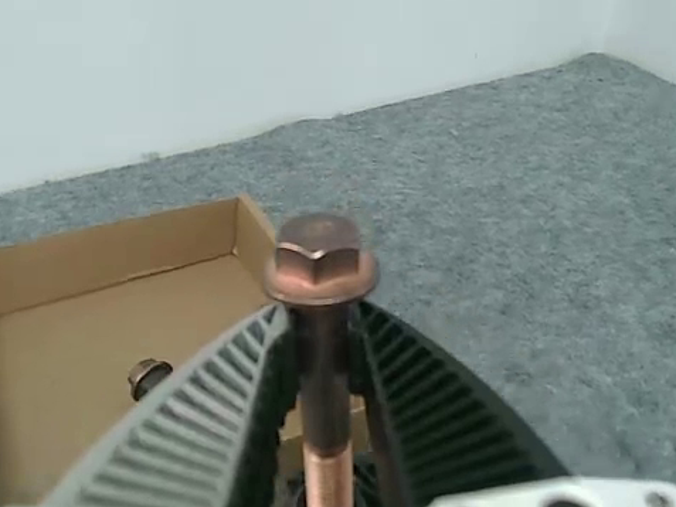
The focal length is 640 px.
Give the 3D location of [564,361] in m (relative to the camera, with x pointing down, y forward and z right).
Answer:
(0.052, 0.301, 0.108)

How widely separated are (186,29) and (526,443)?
395mm

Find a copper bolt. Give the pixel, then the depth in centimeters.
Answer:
(318,296), 10.6 centimeters

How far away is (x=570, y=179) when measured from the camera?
434mm

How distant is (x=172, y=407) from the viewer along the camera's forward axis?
95 millimetres

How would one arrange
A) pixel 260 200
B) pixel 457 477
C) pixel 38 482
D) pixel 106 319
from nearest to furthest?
pixel 457 477 < pixel 38 482 < pixel 106 319 < pixel 260 200

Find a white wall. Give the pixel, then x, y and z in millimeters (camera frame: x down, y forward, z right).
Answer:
(279, 0), at (-177, 445, -41)

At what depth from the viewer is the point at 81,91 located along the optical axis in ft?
1.325

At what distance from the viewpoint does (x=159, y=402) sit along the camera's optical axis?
97mm

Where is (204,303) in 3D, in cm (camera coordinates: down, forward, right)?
(2.6, 33.2, -6.8)

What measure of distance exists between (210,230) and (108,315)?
2.64 inches

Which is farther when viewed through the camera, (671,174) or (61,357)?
(671,174)

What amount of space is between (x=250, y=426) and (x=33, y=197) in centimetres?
36.8

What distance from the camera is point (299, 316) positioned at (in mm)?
113

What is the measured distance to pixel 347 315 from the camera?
11.4 cm

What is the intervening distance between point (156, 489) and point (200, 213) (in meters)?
0.274

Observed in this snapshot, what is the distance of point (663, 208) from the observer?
40.6cm

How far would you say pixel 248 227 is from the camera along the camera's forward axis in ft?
1.128

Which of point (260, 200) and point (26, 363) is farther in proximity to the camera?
point (260, 200)
